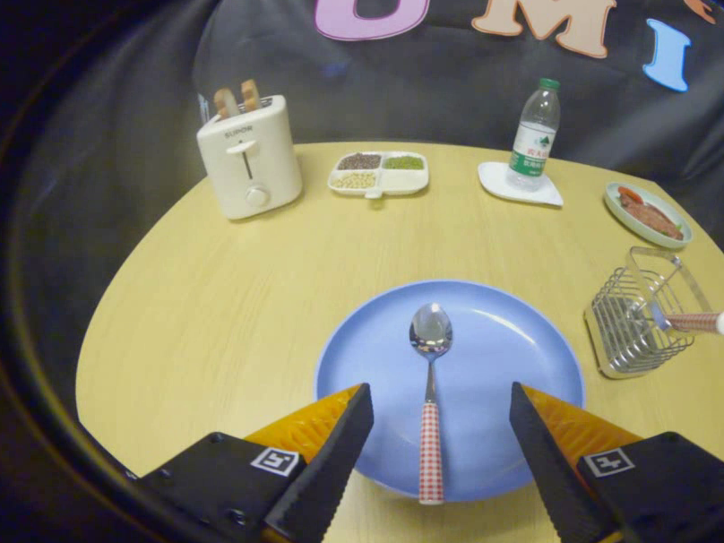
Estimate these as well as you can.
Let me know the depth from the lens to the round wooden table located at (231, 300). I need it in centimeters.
Along the camera's viewing axis, the round wooden table located at (231, 300) is 30.0 centimeters out.

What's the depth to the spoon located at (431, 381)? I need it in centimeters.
The spoon located at (431, 381) appears at a camera distance of 20.1 centimeters.

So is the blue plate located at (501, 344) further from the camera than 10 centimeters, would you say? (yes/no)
Yes

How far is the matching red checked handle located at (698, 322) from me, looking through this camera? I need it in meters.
The camera sees the matching red checked handle located at (698, 322) at a depth of 0.090 meters.

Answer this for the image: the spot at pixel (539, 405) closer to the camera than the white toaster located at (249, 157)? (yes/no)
Yes

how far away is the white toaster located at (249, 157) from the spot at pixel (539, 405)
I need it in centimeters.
The actual distance between the spot at pixel (539, 405) and the white toaster located at (249, 157) is close to 39.7 centimeters.

